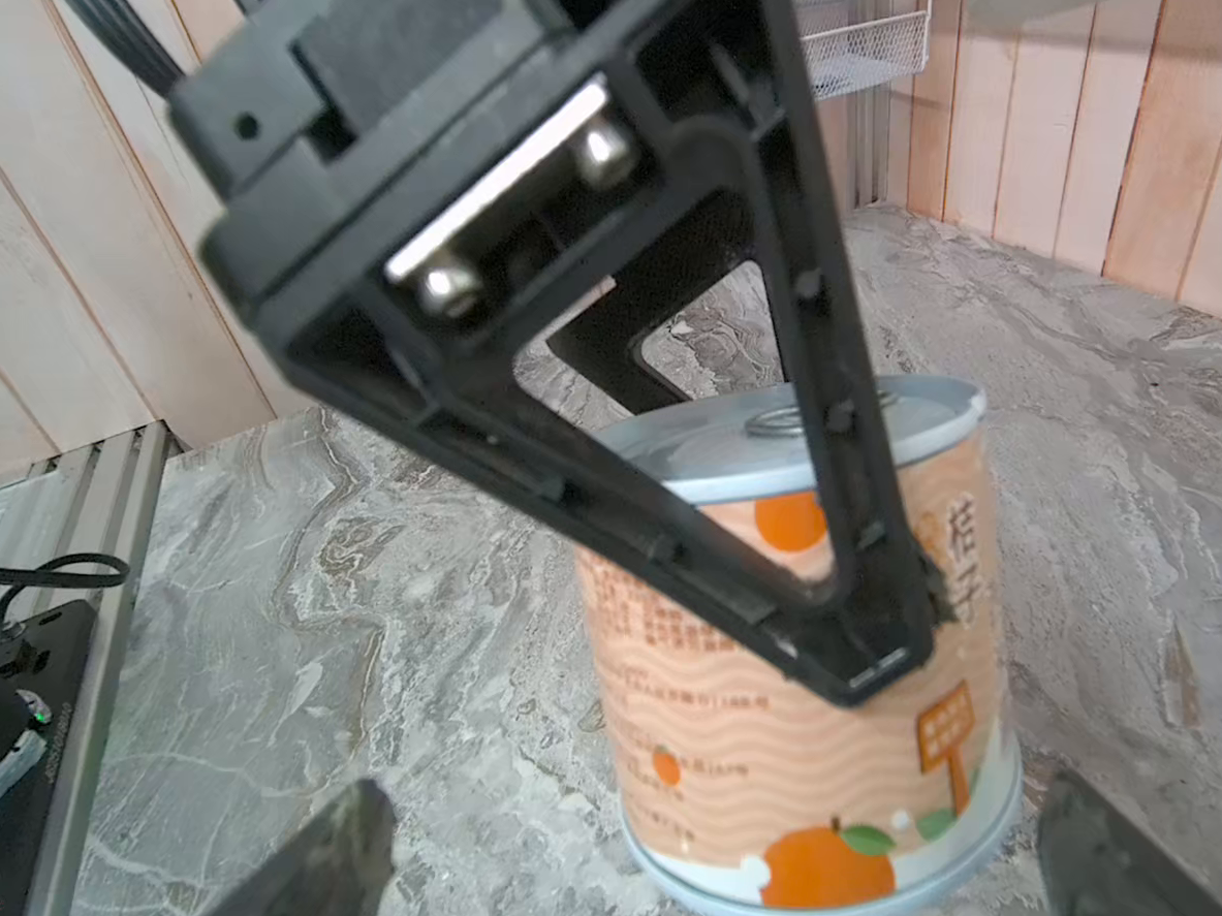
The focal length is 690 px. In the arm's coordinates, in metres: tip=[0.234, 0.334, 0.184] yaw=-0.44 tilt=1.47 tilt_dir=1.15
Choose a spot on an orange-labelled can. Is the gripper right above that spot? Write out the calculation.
Orange-labelled can: pixel (799, 767)
Going straight down, the gripper lands at: (703, 828)
Error right in the image ≈ 0.013 m
Error up in the image ≈ 0.003 m
Image right, in the arm's axes = (cos(yaw), sin(yaw)) = (cos(-0.44), sin(-0.44)) = (0.905, -0.426)
Image up, in the arm's axes = (-sin(yaw), cos(yaw)) = (0.426, 0.905)
Move = error right * image right + error up * image up = 0.013 * (0.905, -0.426) + 0.003 * (0.426, 0.905) = (0.013, -0.003) m
New position = tip + move = (0.234, 0.334) + (0.013, -0.003) = (0.247, 0.331) m
Length of the move = sqrt(0.013^2 + (-0.003)^2) = 0.013 m
Lined up (within 0.02 m)? 0.013 < 0.02, so yes
